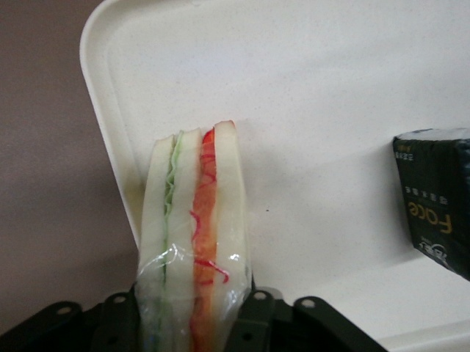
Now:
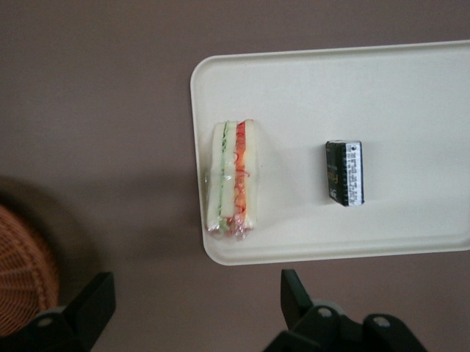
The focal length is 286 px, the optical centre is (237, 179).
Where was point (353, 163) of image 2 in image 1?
out of view
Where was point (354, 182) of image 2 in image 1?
out of view
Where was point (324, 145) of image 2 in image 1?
[389, 146]
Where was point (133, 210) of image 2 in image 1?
hidden
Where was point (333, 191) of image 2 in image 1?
[432, 245]
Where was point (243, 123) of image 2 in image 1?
[212, 133]
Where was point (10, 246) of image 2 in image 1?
out of view
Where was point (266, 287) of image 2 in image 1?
out of view
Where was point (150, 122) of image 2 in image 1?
[25, 161]
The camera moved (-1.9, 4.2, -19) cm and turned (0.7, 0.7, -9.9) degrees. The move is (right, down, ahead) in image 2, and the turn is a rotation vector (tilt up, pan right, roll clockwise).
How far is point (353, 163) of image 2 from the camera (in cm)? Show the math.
Match in image 1: out of view, so can't triangulate
Estimated depth ≈ 31.8 cm
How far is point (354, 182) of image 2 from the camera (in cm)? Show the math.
Match in image 1: out of view, so can't triangulate
Estimated depth ≈ 32.1 cm
